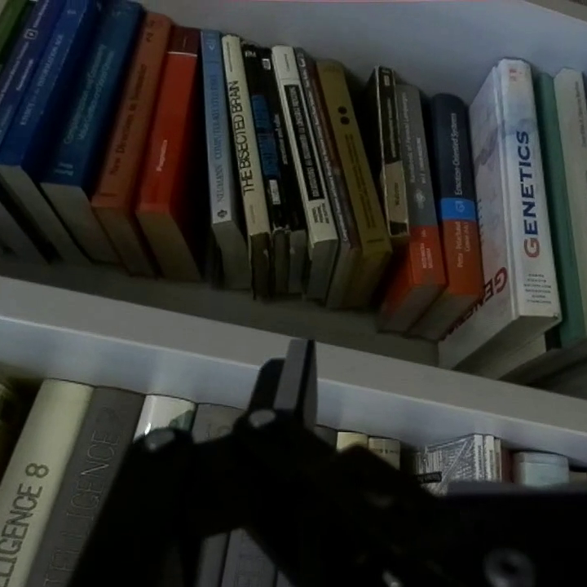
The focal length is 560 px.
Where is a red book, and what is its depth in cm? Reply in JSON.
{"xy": [163, 205], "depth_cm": 50.2}
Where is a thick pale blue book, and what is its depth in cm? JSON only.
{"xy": [72, 169], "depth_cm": 48.5}
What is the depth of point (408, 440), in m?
0.460
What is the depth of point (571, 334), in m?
0.478
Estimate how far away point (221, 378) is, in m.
0.358
